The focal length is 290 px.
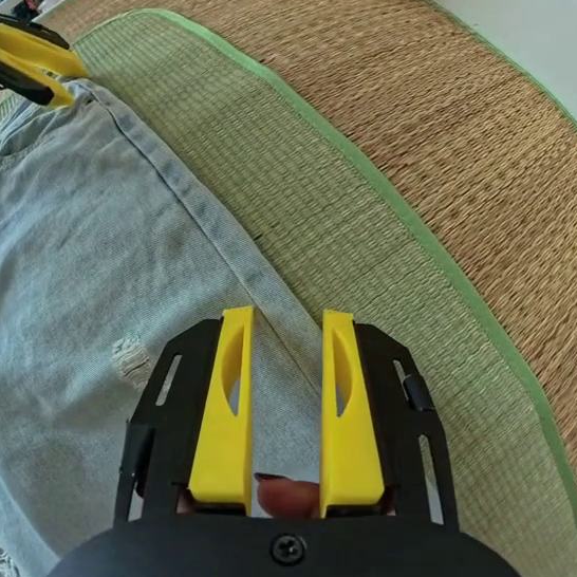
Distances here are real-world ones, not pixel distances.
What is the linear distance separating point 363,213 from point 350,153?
5.8 cm

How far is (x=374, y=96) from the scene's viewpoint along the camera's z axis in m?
0.255

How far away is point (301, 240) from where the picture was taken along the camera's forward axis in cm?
22.3

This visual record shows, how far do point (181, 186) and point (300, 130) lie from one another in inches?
4.49

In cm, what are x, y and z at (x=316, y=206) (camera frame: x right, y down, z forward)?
(2.2, -6.4, 22.9)

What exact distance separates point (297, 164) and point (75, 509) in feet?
1.177

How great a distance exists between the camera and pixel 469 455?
185mm

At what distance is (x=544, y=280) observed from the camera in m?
0.212

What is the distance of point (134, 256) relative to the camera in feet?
0.722

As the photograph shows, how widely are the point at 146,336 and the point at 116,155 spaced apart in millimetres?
171

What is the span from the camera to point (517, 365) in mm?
198

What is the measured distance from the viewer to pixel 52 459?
18.2cm

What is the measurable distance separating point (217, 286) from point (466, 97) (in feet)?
1.057

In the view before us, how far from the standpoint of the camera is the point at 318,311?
0.692 ft

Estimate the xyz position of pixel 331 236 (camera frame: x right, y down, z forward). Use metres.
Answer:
(0.032, -0.040, 0.224)

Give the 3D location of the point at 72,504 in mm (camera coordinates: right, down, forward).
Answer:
(-193, 183, 174)

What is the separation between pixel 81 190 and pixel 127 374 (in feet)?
0.581

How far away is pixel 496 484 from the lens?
0.585 ft
